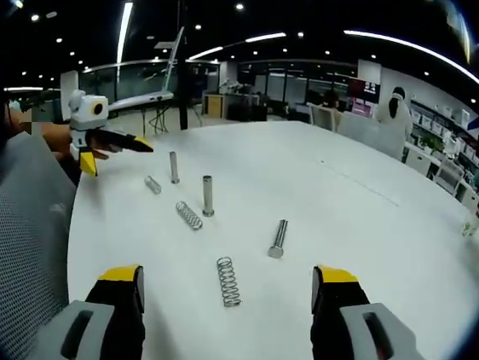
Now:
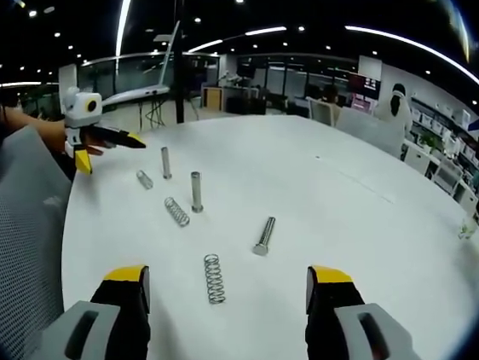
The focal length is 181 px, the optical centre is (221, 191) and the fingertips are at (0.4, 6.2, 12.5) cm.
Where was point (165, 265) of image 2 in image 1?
[177, 269]
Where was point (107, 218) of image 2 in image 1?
[114, 223]
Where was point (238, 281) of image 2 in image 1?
[252, 283]
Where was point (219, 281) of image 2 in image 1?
[233, 283]
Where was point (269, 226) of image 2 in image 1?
[282, 229]
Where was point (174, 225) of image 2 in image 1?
[186, 229]
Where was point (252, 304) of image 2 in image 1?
[267, 307]
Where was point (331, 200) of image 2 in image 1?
[338, 203]
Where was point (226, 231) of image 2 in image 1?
[238, 235]
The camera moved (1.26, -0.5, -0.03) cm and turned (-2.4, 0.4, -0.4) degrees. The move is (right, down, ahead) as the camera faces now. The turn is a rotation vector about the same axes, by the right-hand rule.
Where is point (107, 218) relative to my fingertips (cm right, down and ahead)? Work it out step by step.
In image 1: (114, 223)
Lens distortion: too large to triangulate
Estimated depth ~ 23.0 cm
Right of the camera ~ -17.0 cm
Down from the camera ~ 4.1 cm
From the fingertips = (right, down, depth) - fingertips = (-17.0, 4.1, 23.0) - (0.4, 6.2, 12.5) = (-17.4, -2.1, 10.5) cm
If I closed now, would that point be between the fingertips? no
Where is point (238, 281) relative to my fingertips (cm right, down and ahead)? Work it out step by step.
In image 1: (252, 283)
Lens distortion: too large to triangulate
Estimated depth ~ 16.6 cm
Right of the camera ~ 1.6 cm
Down from the camera ~ 9.1 cm
From the fingertips = (right, down, depth) - fingertips = (1.6, 9.1, 16.6) - (0.4, 6.2, 12.5) = (1.2, 2.9, 4.1) cm
If I closed now, would that point be between the fingertips? no
